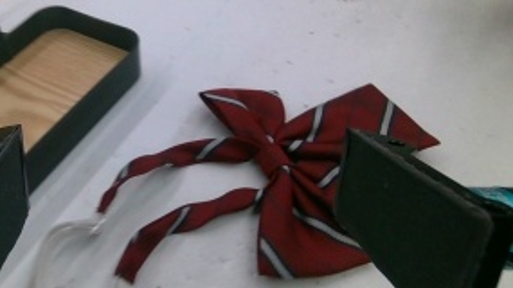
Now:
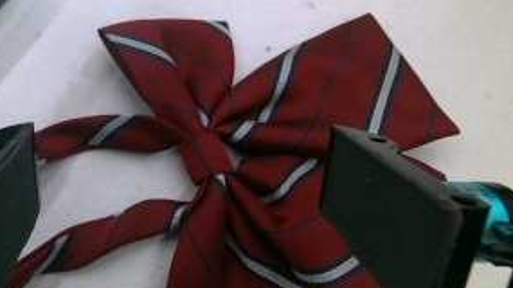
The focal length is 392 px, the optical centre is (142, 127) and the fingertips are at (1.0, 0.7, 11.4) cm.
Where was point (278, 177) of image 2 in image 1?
[323, 172]
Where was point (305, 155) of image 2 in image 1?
[338, 160]
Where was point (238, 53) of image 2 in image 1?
[286, 107]
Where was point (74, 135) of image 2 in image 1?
[188, 151]
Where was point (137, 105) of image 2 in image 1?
[226, 133]
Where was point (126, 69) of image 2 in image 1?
[218, 112]
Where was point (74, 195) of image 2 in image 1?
[189, 188]
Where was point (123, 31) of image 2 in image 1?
[214, 93]
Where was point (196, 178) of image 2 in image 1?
[269, 171]
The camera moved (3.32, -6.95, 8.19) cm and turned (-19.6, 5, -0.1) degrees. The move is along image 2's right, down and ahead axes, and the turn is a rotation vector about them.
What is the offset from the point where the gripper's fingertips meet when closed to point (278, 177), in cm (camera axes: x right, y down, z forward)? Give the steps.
Match in image 1: (323, 172)
Lens distortion: small
Corrected for the turn = (323, 172) rotated by (19.6, -5, 0.1) degrees = (286, 37)
Parallax in y = 37 − 177 = -140 px
Pixels from centre = 37 − 127 = -90 px
Depth = (focal length × move down − pixels from centre × move ahead) / parallax = (392 × (-6.95) − (-90) × 8.19) / (-140) = (-2724.4 − (-737.1)) / (-140) = -1987.3 / (-140) = 14.2 cm
Right of the camera = (x − centre x) × depth / focal length = (278 − 142) × 14.2 / 392 = 4.9 cm
Down from the camera = (y − centre y) × depth / focal length = (177 − 127) × 14.2 / 392 = 1.8 cm
From the fingertips = (right, down, depth) − fingertips = (4.9, 1.8, 14.2) − (1.0, 0.7, 11.4) = (3.9, 1.1, 2.8) cm
If I closed now, would that point be between the fingertips? no
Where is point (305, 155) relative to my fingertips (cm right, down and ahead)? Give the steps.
Match in image 1: (338, 160)
Lens distortion: small
Corrected for the turn = (338, 160) rotated by (19.6, -5, 0.1) degrees = (302, 25)
Parallax in y = 25 − 155 = -130 px
Pixels from centre = 25 − 127 = -102 px
Depth = (focal length × move down − pixels from centre × move ahead) / parallax = (392 × (-6.95) − (-102) × 8.19) / (-130) = (-2724.4 − (-835.38)) / (-130) = -1889.02 / (-130) = 14.5 cm
Right of the camera = (x − centre x) × depth / focal length = (305 − 142) × 14.5 / 392 = 6.0 cm
Down from the camera = (y − centre y) × depth / focal length = (155 − 127) × 14.5 / 392 = 1.0 cm
From the fingertips = (right, down, depth) − fingertips = (6.0, 1.0, 14.5) − (1.0, 0.7, 11.4) = (5.0, 0.3, 3.1) cm
If I closed now, would that point be between the fingertips? no
